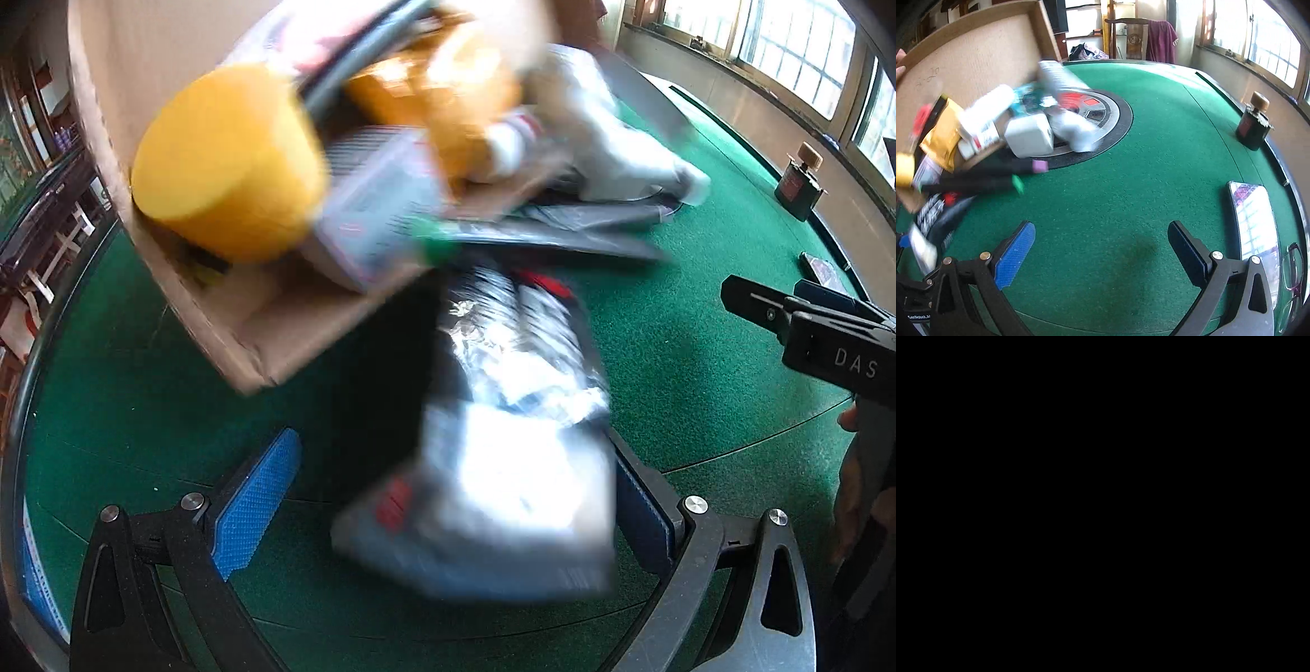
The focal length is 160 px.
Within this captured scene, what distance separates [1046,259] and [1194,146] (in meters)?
0.215

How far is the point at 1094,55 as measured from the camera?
1.406 metres

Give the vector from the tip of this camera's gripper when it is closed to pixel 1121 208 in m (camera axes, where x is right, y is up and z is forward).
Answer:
(0.017, 0.007, 0.010)

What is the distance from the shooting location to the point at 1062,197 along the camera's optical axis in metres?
0.149

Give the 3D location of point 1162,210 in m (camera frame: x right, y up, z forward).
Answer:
(0.055, -0.032, 0.135)

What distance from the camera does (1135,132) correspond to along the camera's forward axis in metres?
0.205

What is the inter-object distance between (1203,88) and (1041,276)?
0.537m

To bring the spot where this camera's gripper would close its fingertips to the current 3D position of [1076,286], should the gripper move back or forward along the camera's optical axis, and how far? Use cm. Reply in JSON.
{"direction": "back", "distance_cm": 3.0}

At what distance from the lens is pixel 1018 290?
93 millimetres

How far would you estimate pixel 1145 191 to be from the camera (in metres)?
0.149

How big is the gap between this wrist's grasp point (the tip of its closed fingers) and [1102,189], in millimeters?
33

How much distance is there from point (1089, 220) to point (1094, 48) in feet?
6.259

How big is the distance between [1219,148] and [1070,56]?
2.022 metres

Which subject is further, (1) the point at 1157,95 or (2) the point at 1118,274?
(1) the point at 1157,95

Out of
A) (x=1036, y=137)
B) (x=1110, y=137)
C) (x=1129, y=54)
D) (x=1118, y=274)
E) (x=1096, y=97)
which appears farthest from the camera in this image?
(x=1129, y=54)

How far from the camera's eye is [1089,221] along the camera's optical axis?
0.436 feet

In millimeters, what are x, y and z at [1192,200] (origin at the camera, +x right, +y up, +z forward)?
(91, -26, 138)

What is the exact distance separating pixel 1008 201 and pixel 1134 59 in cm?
124.3

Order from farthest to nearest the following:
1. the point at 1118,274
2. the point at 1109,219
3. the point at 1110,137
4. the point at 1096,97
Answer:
the point at 1096,97
the point at 1110,137
the point at 1109,219
the point at 1118,274

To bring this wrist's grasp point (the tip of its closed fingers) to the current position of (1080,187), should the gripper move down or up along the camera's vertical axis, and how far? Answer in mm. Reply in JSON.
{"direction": "up", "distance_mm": 25}

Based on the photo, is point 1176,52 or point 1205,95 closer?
point 1205,95

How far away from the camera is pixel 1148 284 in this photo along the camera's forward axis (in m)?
0.096

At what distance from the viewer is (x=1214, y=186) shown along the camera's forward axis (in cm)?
14.6

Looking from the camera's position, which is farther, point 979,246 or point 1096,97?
point 1096,97

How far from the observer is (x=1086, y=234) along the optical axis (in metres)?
0.126

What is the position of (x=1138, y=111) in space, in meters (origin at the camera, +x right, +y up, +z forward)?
(0.061, 0.104, 0.241)

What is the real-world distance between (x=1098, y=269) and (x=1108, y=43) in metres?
2.231
